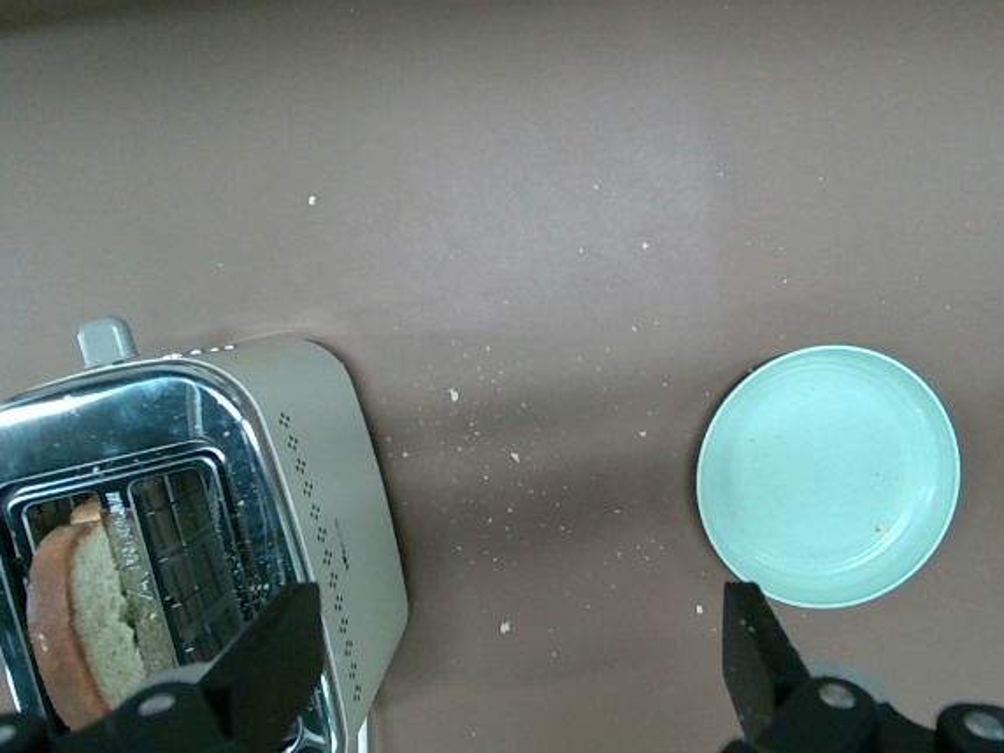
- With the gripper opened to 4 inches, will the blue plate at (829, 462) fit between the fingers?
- No
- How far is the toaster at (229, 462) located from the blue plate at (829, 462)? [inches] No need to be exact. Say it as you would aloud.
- Sixteen inches
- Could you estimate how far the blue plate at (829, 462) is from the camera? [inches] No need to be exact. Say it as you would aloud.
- Twenty inches
